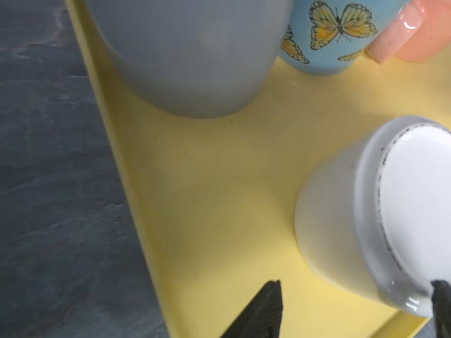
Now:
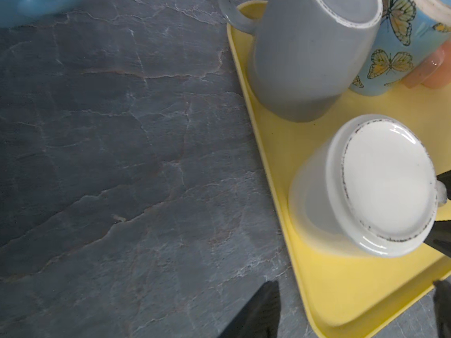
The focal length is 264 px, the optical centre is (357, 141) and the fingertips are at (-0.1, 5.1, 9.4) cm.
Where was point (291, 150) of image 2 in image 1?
[196, 165]
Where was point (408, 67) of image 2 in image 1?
[368, 30]
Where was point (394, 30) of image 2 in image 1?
out of view
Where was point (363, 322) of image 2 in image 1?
out of view
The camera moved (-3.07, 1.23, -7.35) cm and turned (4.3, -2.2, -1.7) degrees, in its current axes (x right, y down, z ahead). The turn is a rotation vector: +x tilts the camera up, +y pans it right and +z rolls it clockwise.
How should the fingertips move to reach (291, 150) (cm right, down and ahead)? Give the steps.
In image 1: (196, 165)
Lens distortion: small
With the camera's turn undone = (196, 165) rotated by (-4.3, 2.2, 1.7) degrees = (207, 180)
Disparity in x = 207 - 291 = -84 px
Pixels from centre = 207 - 357 = -150 px
Depth = (focal length × move right - pixels from centre × move ahead) / disparity = (264 × (-3.07) - (-150) × (-7.35)) / (-84) = (-810.48 - 1102.5) / (-84) = -1912.98 / (-84) = 22.8 cm
Right of the camera = (x - centre x) × depth / focal length = (291 - 357) × 22.8 / 264 = -5.7 cm
Down from the camera = (y - centre y) × depth / focal length = (150 - 141) × 22.8 / 264 = 0.8 cm
Offset = (right, down, depth) - fingertips = (-5.7, 0.8, 22.8) - (-0.1, 5.1, 9.4) = (-5.6, -4.3, 13.4) cm
Between the fingers? no
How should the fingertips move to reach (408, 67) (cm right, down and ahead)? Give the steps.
In image 1: (368, 30)
Lens distortion: small
With the camera's turn undone = (368, 30) rotated by (-4.3, 2.2, 1.7) degrees = (381, 53)
Disparity in x = 381 - 408 = -27 px
Pixels from centre = 381 - 357 = 24 px
Depth = (focal length × move right - pixels from centre × move ahead) / disparity = (264 × (-3.07) - 24 × (-7.35)) / (-27) = (-810.48 - (-176.4)) / (-27) = -634.08 / (-27) = 23.5 cm
Right of the camera ≈ 4.6 cm
Down from the camera ≈ -6.2 cm
Offset = (right, down, depth) - fingertips = (4.6, -6.2, 23.5) - (-0.1, 5.1, 9.4) = (4.7, -11.3, 14.1) cm
Between the fingers? no
